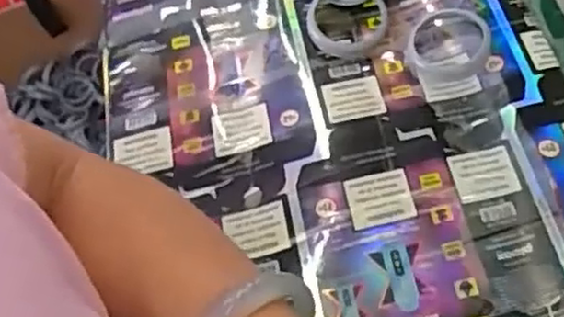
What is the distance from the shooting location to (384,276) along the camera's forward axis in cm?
41.8

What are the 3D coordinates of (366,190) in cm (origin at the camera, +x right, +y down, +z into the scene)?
(5.3, 2.0, 44.5)

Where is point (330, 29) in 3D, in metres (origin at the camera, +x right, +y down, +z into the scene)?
(0.037, -0.097, 0.534)

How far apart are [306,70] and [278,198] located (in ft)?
0.341

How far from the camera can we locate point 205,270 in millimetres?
343

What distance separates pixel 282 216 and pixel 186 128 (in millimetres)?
104

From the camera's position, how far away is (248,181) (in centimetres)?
47.1

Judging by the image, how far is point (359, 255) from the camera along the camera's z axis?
42.5 centimetres

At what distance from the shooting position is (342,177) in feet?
1.495

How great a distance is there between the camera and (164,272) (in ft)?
1.115

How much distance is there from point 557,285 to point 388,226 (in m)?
0.103

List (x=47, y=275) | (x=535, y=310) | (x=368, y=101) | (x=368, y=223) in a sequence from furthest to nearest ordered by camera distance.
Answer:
(x=368, y=101)
(x=368, y=223)
(x=535, y=310)
(x=47, y=275)

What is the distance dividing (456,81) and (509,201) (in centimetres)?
9.6

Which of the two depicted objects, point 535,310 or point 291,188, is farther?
point 291,188

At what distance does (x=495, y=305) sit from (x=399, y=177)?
9.7 centimetres

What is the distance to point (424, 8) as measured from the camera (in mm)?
515

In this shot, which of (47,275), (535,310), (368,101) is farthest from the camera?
(368,101)

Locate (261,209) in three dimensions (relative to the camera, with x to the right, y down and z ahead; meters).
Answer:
(-0.012, 0.032, 0.454)

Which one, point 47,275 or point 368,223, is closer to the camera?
point 47,275

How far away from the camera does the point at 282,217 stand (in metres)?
0.449

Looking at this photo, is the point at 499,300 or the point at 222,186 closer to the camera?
the point at 499,300

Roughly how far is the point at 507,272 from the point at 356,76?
0.172 m

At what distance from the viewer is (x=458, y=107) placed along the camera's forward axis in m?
0.466
